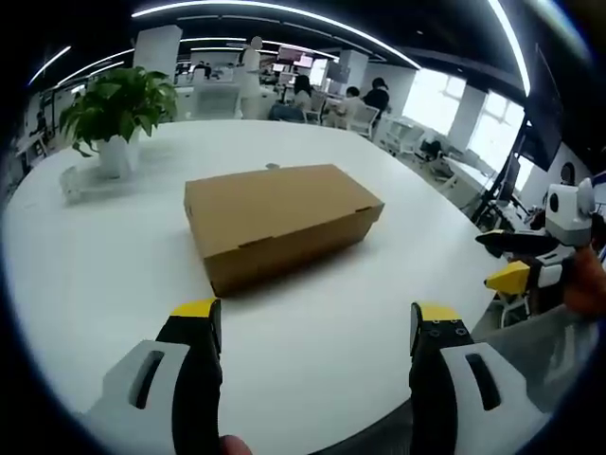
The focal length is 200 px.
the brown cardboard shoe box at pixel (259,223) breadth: 16.2 centimetres
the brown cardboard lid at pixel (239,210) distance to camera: 23.9 centimetres
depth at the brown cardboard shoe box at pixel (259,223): 23.2 centimetres
